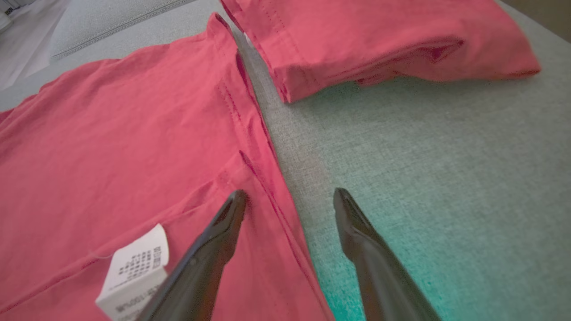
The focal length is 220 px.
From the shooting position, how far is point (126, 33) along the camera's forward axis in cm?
24.8

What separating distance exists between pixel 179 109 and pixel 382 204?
0.452ft

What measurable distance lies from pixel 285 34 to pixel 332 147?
0.237ft

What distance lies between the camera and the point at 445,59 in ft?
0.344

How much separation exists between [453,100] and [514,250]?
8.5 centimetres

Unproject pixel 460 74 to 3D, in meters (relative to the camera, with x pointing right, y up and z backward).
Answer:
(0.091, 0.054, -0.111)

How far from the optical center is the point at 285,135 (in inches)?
5.12

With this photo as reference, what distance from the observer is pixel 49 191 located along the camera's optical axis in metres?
0.136

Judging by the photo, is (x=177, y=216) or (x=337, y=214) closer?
(x=337, y=214)

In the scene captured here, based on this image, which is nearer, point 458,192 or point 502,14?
point 458,192

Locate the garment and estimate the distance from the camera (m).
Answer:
(111, 133), 0.150 m

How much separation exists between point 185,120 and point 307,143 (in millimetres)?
80

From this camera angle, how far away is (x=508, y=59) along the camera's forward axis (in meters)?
0.115

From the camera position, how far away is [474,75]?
115mm

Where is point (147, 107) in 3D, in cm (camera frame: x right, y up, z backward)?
(-9.7, 5.0, -15.3)

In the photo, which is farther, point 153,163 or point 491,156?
point 153,163

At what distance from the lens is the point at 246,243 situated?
0.103 m

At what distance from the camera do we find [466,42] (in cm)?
9.7
